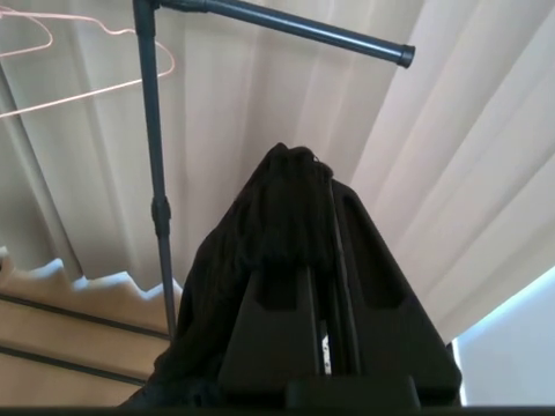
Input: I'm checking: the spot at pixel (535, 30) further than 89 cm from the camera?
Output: no
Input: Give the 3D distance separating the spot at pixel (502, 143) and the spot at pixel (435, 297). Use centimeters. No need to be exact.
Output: 64 cm
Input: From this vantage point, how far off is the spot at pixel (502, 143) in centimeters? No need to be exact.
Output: 73 cm
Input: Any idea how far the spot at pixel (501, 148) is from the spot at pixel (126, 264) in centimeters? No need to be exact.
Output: 122 cm
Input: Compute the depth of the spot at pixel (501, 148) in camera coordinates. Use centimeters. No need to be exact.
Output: 74 cm
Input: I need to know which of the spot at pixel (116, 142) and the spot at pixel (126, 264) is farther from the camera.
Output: the spot at pixel (126, 264)
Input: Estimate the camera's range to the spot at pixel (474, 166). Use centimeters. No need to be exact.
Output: 79 cm
